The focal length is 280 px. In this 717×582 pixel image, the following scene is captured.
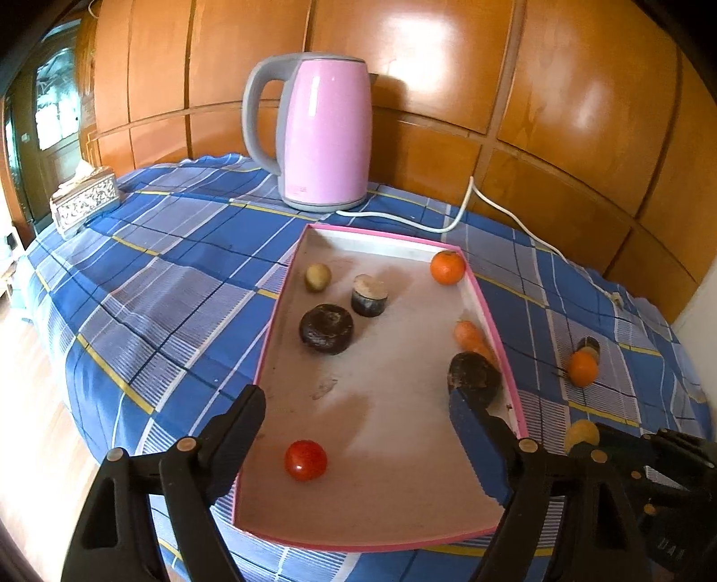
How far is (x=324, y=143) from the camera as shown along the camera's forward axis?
318 mm

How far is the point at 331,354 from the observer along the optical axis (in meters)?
0.210

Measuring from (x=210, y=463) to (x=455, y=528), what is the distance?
0.159 m

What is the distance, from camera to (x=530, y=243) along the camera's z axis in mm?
416

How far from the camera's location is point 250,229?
1.126 ft

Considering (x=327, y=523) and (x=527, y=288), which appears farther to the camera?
(x=527, y=288)

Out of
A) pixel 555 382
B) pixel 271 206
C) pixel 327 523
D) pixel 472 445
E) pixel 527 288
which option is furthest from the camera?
pixel 271 206

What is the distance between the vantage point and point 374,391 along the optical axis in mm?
199

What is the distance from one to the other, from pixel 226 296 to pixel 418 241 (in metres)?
0.221

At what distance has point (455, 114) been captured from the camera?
1.243 feet

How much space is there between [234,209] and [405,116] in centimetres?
35.1

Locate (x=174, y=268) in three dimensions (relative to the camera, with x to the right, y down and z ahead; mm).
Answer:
(-217, -52, 275)

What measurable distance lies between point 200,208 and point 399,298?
0.359 meters

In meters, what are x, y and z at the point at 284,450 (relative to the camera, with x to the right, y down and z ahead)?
(-0.046, 0.090, 0.158)

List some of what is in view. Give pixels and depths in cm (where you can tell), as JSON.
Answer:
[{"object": "carrot", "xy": [470, 336], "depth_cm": 22.7}, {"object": "small tan fruit", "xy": [317, 276], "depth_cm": 25.1}, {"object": "red tomato", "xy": [304, 460], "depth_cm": 13.7}, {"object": "tray", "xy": [487, 323], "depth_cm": 23.1}, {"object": "white cord", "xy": [467, 196]}, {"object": "cut dark fruit", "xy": [588, 344], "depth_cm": 23.9}]

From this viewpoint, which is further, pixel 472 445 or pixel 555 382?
pixel 555 382

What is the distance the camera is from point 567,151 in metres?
0.330

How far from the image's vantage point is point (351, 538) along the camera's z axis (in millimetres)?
123
